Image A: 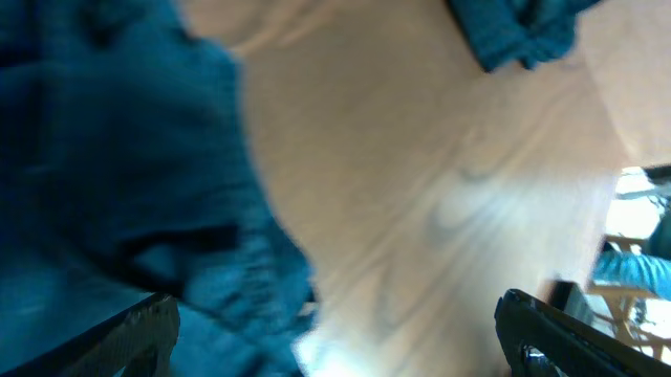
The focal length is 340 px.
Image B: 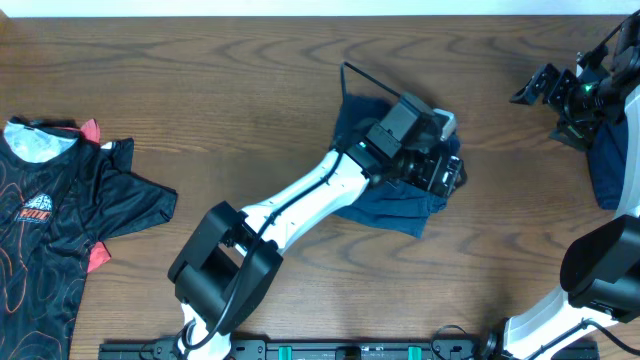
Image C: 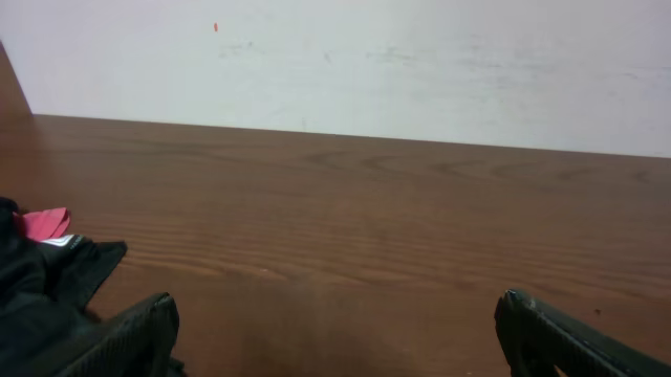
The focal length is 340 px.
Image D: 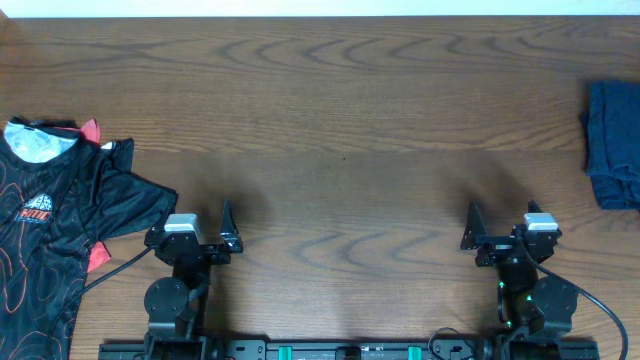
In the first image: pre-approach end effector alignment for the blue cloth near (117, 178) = Left by 3.8 inches, then up by 0.4 inches.
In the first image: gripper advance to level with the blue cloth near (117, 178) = 2.6 inches.
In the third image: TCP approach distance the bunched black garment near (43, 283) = 5.6 inches.
